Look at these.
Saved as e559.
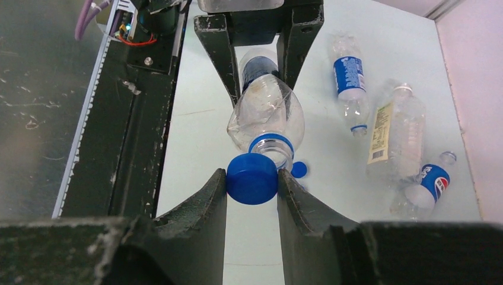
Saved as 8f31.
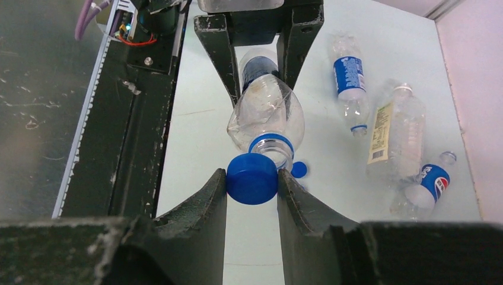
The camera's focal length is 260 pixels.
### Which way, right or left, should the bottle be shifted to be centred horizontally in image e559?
Left

